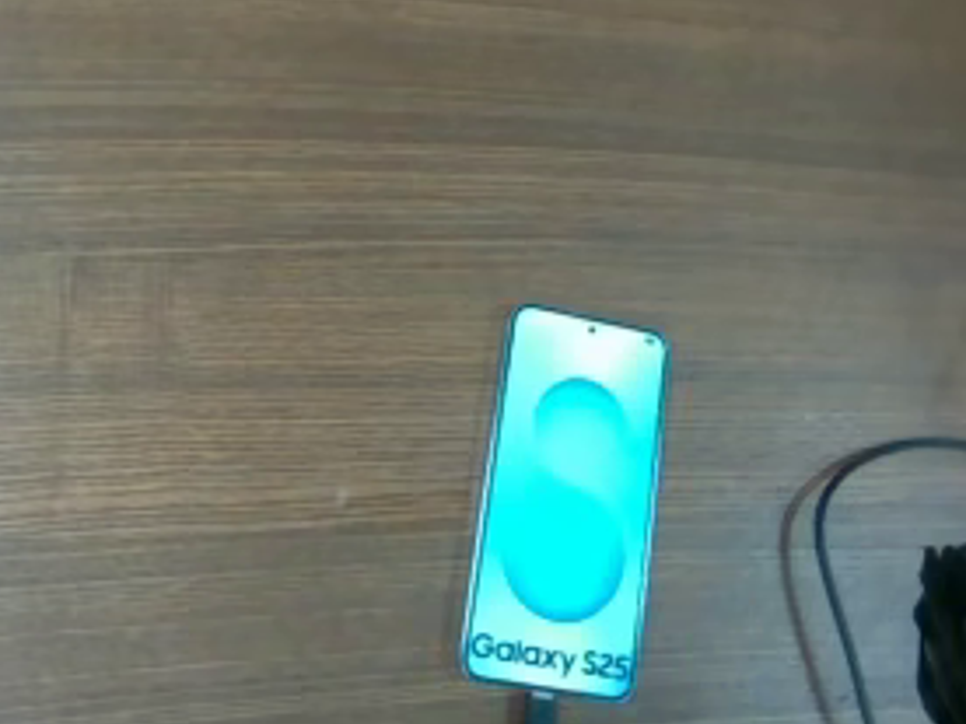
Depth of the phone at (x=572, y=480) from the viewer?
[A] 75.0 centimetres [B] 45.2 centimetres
[B]
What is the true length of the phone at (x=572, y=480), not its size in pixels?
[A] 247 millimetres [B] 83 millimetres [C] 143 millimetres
[C]
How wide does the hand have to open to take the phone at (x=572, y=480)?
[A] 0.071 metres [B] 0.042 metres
[A]
